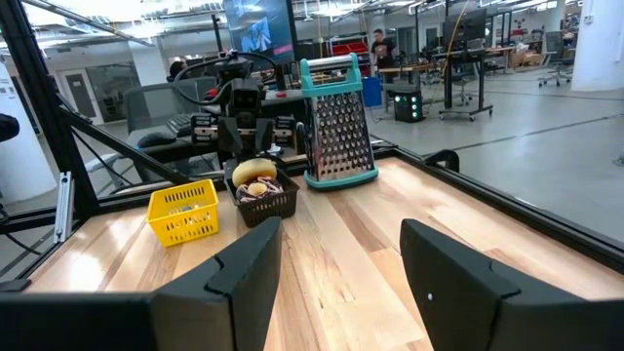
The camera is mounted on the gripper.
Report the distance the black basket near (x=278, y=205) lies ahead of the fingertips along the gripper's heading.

approximately 392 mm

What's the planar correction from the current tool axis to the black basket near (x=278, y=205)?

69 mm left and 178 mm down

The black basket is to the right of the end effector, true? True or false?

false

